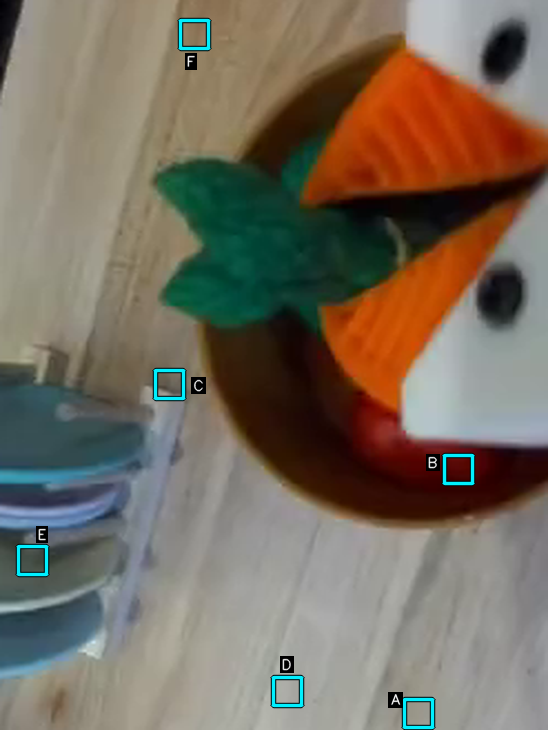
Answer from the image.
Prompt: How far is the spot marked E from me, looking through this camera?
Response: Maybe 31.1 centimetres.

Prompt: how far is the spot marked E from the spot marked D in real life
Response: Just about 12.2 centimetres.

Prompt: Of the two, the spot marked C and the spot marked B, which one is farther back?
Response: Farther: the spot marked C

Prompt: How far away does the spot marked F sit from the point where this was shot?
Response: Close to 38.1 centimetres.

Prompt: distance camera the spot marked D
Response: Its depth is about 33.6 centimetres.

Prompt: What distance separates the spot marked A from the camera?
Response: The spot marked A sits about 31.3 centimetres away.

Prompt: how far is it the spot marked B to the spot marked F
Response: About 23.6 centimetres, straight-line.

